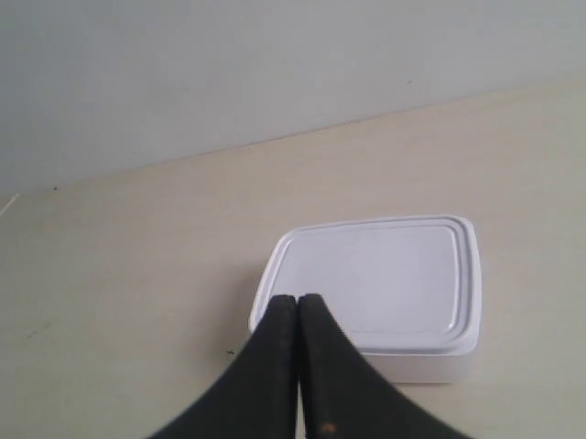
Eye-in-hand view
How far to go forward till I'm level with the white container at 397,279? About 22.1 cm.
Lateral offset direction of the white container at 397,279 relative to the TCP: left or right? Right.
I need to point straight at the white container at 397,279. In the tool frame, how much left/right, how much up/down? 8.7 cm to the right, 11.5 cm down.
